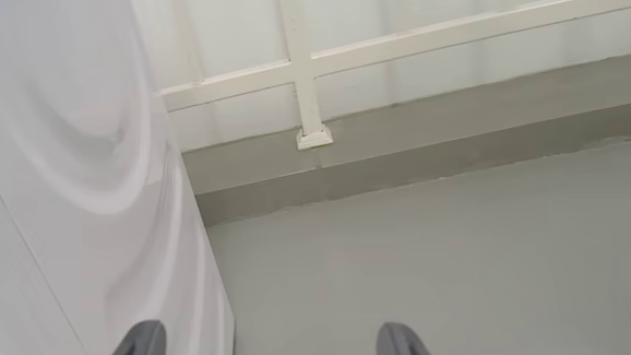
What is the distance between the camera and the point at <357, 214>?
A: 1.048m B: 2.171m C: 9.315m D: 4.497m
A
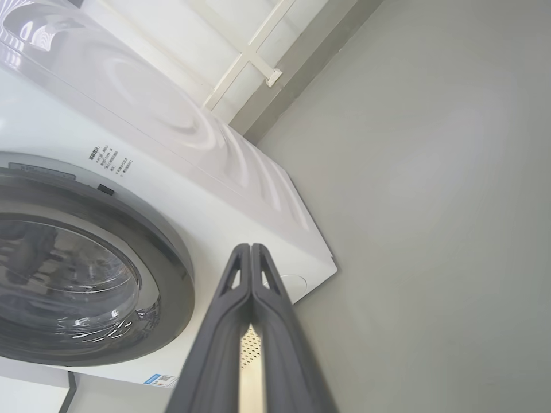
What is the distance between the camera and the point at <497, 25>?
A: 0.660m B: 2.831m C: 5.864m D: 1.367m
A
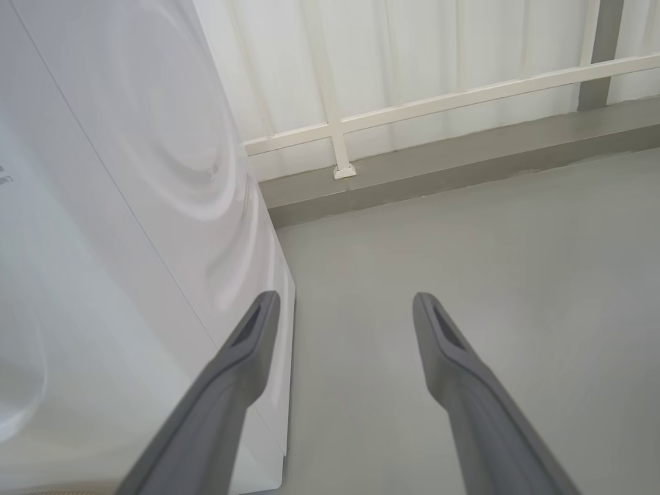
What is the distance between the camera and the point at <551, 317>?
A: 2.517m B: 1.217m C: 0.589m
C
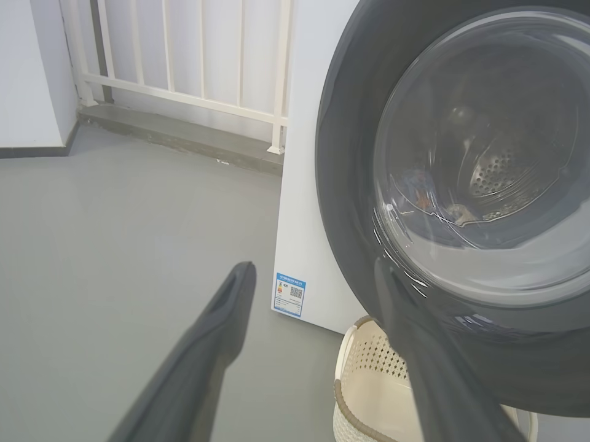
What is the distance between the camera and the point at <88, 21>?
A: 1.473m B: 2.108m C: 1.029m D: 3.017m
A
